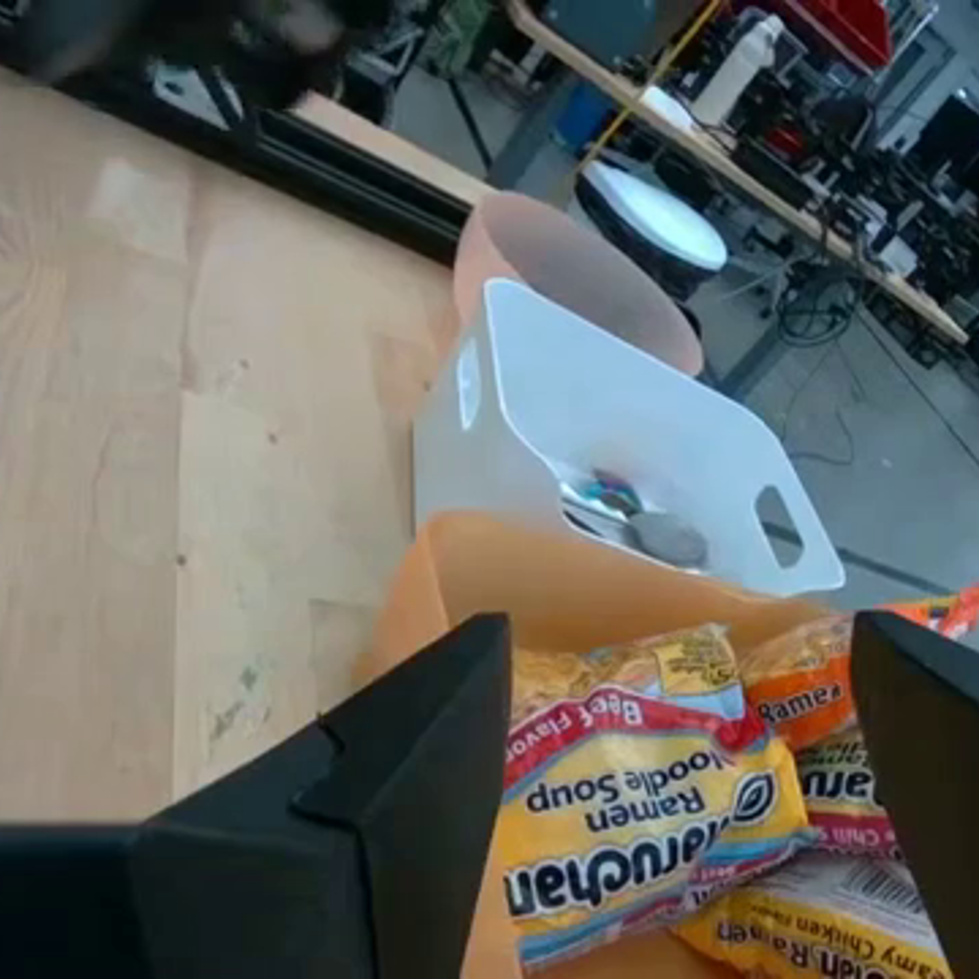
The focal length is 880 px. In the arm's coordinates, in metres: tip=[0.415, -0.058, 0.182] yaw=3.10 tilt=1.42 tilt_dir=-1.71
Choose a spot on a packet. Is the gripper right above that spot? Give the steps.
Packet: pixel (654, 811)
Spot straight below the gripper: below the picture
Offset right in the picture ~ 0.087 m
Offset up in the picture ~ 0.094 m
Picture right, in the arm's axes = (cos(yaw), sin(yaw)) = (cos(3.10), sin(3.10)) = (-0.999, 0.042)
Picture up, in the arm's axes = (-sin(yaw), cos(yaw)) = (-0.042, -0.999)
Move = offset right * picture right + offset up * picture up = 0.087 * (-0.999, 0.042) + 0.094 * (-0.042, -0.999) = (-0.091, -0.090) m
Target = tip + move = (0.415, -0.058) + (-0.091, -0.090) = (0.324, -0.148) m
Distance to move = sqrt((-0.091)**2 + (-0.090)**2) = 0.128 m
Lined up (within 0.02 m)? 0.128 >= 0.02, so no
